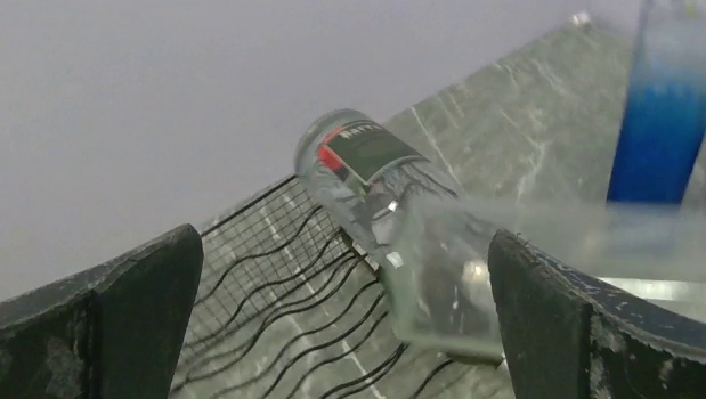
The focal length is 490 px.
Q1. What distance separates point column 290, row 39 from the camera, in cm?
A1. 60.4 cm

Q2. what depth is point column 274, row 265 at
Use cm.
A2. 60.5 cm

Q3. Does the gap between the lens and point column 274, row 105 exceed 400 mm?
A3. yes

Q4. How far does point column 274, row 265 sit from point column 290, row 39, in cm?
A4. 27.8 cm

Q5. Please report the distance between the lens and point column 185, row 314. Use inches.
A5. 5.4 in

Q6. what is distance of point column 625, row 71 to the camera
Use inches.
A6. 27.6 in

